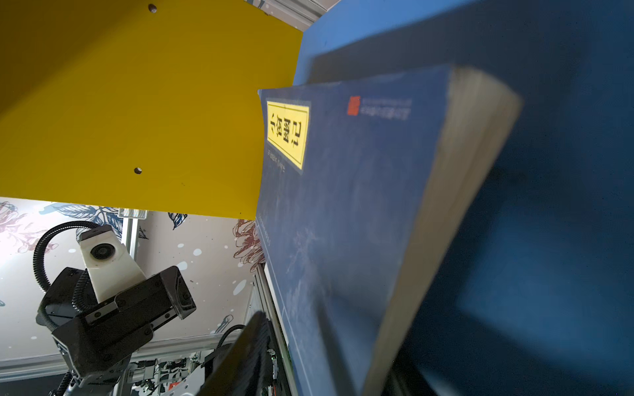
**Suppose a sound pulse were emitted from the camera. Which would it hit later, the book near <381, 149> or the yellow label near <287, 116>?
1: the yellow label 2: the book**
1

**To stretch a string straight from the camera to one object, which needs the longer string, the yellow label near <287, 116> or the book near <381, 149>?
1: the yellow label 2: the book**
1

